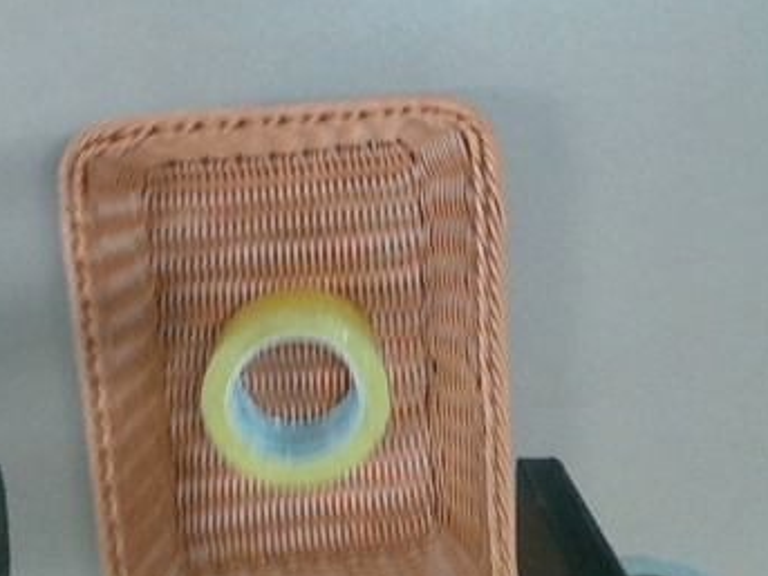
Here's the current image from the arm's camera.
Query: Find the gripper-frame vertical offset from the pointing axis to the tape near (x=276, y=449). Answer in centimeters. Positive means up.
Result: -16.0
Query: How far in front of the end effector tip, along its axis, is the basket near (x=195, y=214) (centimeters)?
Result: 37.5
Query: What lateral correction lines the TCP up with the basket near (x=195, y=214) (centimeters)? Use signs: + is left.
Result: 6.2
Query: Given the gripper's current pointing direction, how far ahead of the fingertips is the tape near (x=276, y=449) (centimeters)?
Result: 35.3
